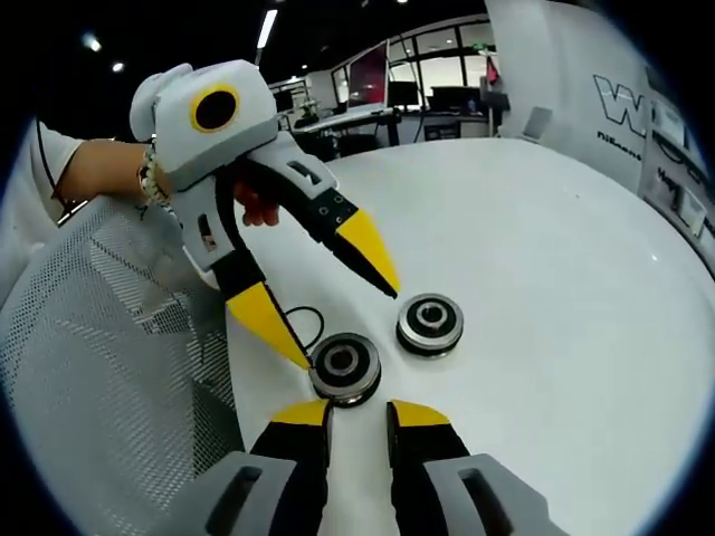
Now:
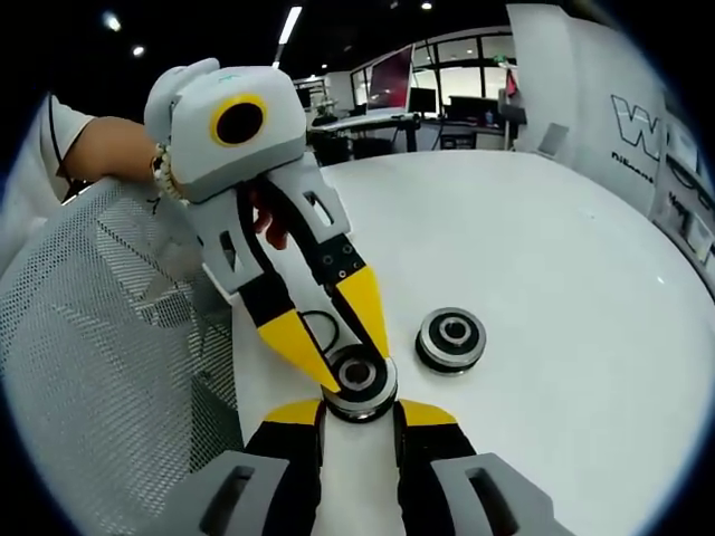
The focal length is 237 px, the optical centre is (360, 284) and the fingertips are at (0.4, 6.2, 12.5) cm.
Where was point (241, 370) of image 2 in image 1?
[237, 369]
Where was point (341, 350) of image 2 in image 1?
[326, 339]
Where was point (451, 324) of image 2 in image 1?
[428, 309]
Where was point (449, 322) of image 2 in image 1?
[426, 307]
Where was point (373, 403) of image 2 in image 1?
[357, 387]
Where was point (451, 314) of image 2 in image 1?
[428, 299]
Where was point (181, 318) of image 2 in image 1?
[180, 328]
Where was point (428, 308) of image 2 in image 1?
[406, 296]
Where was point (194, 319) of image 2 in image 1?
[193, 328]
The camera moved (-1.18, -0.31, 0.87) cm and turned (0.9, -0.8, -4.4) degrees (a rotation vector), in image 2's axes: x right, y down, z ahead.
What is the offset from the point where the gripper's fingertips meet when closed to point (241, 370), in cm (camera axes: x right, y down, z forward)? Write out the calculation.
Match in image 1: (237, 369)
Lens distortion: too large to triangulate
Depth by eye: about 14.5 cm
Right of the camera: about -8.4 cm
Down from the camera: about 6.1 cm
From the fingertips = (right, down, depth) - fingertips = (-8.4, 6.1, 14.5) - (0.4, 6.2, 12.5) = (-8.8, -0.1, 2.0) cm
If I closed now, would that point be between the fingertips? no
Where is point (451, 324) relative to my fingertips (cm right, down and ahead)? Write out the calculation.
Match in image 1: (428, 309)
Lens distortion: too large to triangulate
Depth by eye: about 13.6 cm
Right of the camera: about 5.6 cm
Down from the camera: about 2.4 cm
From the fingertips = (right, down, depth) - fingertips = (5.6, 2.4, 13.6) - (0.4, 6.2, 12.5) = (5.2, -3.8, 1.1) cm
If I closed now, would that point be between the fingertips? no
